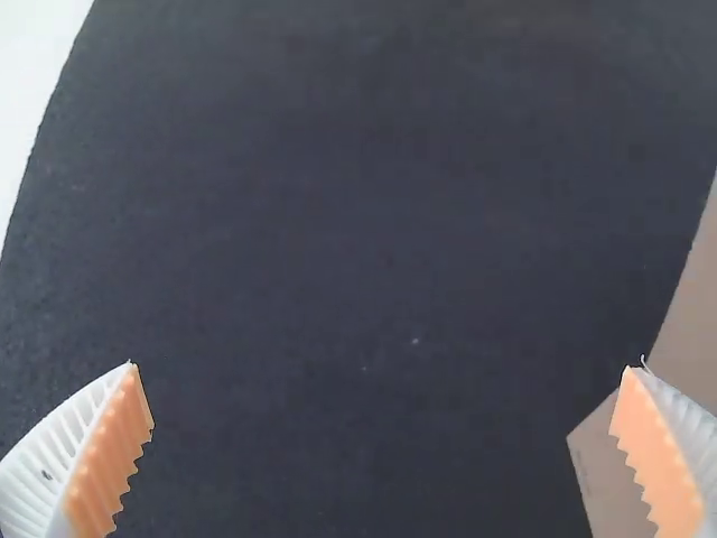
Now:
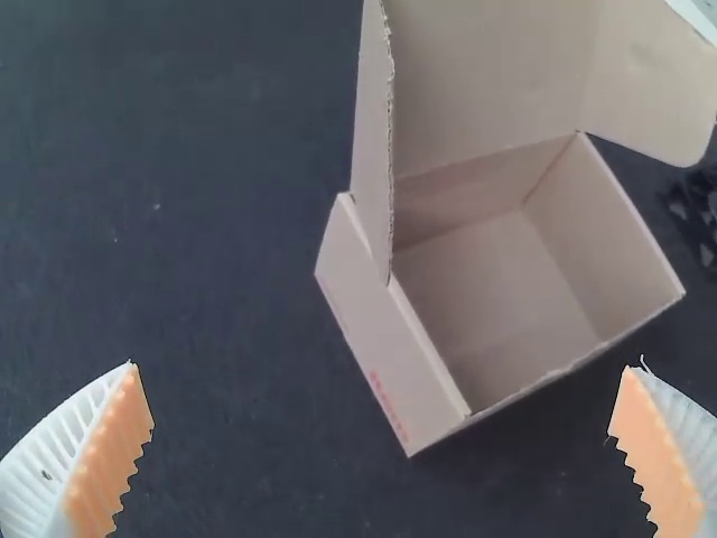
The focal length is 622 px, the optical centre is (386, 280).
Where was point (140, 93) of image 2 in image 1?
[399, 205]
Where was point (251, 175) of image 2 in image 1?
[516, 323]
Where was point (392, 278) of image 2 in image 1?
hidden
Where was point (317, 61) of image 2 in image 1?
[581, 205]
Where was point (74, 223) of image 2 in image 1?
[318, 339]
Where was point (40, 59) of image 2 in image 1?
[277, 136]
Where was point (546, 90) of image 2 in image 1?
out of view
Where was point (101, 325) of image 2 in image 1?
[340, 458]
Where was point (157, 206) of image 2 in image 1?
[415, 341]
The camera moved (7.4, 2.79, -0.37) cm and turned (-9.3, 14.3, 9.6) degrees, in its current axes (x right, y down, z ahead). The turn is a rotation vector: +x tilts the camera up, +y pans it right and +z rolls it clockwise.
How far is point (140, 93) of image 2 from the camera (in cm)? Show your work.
In image 1: (399, 205)
Lens distortion: too large to triangulate
Estimated depth ≈ 41.4 cm
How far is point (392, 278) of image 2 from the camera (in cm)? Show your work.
In image 1: hidden, so can't triangulate
Estimated depth ≈ 29.2 cm
